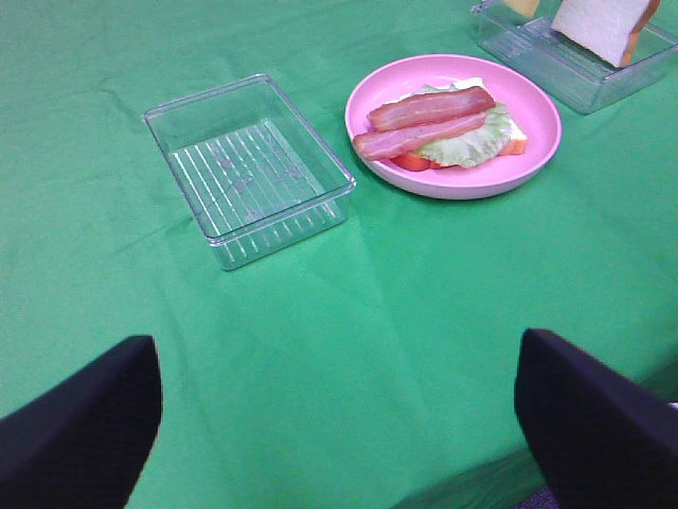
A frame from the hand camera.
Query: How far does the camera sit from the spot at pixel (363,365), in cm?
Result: 38.2
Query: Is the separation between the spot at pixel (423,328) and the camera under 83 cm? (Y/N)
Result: Y
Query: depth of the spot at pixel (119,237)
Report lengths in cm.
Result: 46.6
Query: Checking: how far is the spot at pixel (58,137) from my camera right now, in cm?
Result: 55.9
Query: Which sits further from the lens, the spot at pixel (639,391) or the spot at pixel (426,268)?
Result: spot at pixel (426,268)
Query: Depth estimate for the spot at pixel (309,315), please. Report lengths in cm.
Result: 40.9
